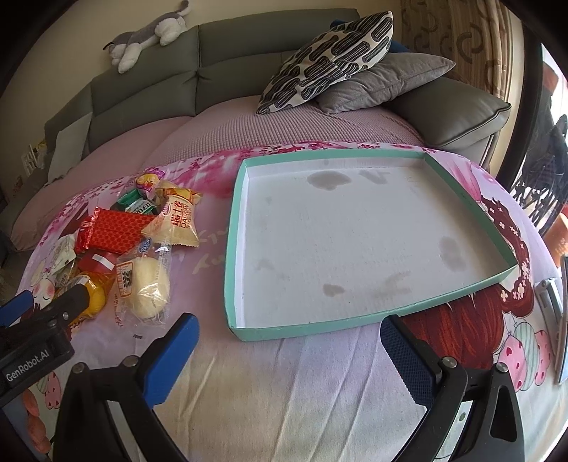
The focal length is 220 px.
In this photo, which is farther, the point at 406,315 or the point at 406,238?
the point at 406,238

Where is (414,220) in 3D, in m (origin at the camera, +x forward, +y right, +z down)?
(0.218, 0.144, -0.034)

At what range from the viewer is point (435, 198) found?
0.240 meters

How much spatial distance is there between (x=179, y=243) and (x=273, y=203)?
116mm

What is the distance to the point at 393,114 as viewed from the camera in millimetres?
441

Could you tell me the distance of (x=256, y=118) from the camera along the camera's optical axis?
0.447 m

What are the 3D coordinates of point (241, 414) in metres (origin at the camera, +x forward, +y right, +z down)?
(0.119, -0.032, 0.114)

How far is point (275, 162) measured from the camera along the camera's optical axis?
28.0 cm

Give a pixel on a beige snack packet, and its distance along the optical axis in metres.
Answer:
(179, 222), 0.207 metres

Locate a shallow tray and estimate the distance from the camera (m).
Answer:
[232,248], 0.182 m

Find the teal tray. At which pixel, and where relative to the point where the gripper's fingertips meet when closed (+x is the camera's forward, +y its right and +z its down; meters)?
(248,170), offset (0.151, -0.055, -0.145)

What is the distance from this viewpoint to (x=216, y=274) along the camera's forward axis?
19.7 centimetres

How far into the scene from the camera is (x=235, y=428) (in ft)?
0.365

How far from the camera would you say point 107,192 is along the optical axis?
0.341m

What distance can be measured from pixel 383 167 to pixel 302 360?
0.933 ft

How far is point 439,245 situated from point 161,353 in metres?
0.250

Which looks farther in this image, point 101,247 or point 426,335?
point 101,247

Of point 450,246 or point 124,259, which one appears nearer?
point 124,259

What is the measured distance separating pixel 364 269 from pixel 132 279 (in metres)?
0.202

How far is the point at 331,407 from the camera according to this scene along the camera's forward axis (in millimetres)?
119
